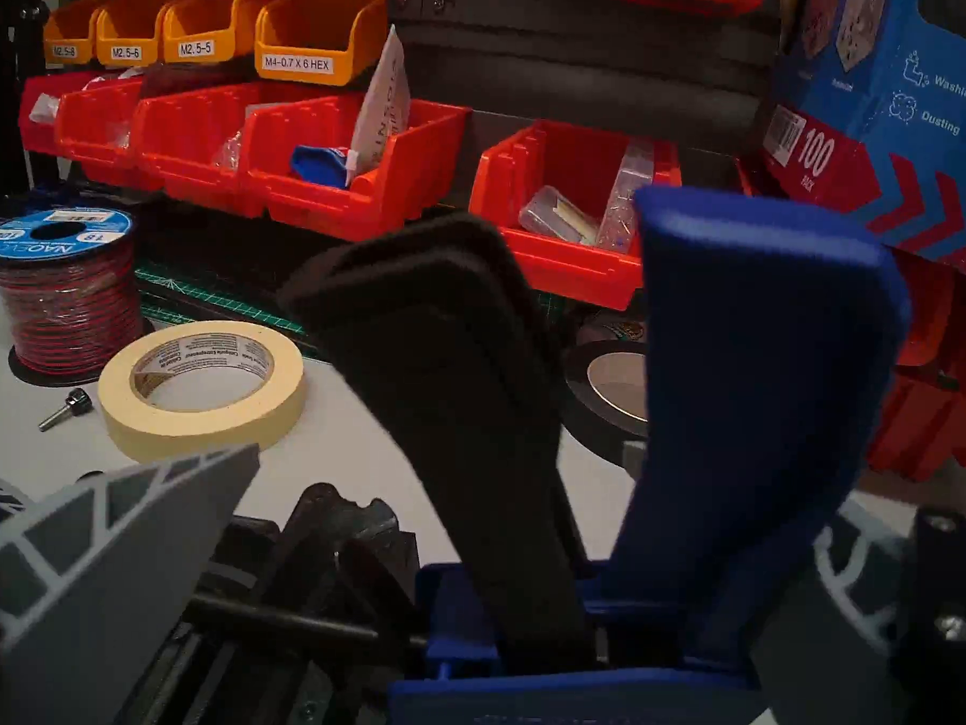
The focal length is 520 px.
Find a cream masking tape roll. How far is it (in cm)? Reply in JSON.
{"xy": [150, 434], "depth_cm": 24.6}
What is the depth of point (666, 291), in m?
0.05
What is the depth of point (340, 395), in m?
0.33
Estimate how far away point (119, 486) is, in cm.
7.8
